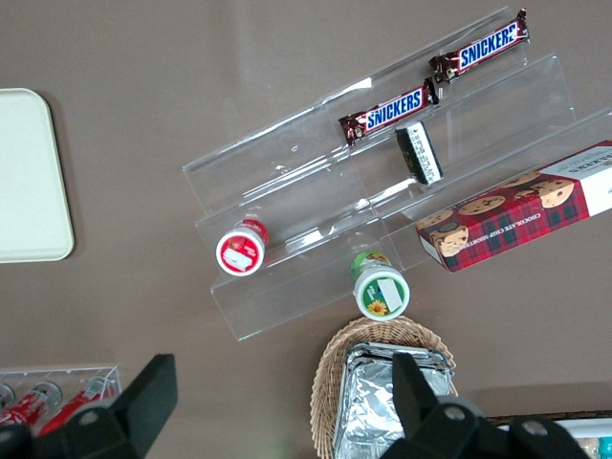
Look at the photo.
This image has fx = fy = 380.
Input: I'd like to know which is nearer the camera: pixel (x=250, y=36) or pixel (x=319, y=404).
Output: pixel (x=250, y=36)
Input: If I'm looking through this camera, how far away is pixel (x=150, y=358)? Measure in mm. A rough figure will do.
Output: 646 mm
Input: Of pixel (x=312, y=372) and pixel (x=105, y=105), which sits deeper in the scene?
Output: pixel (x=312, y=372)
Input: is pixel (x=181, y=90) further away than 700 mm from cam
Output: nope
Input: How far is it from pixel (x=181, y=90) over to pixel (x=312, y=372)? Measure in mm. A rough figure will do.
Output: 492 mm
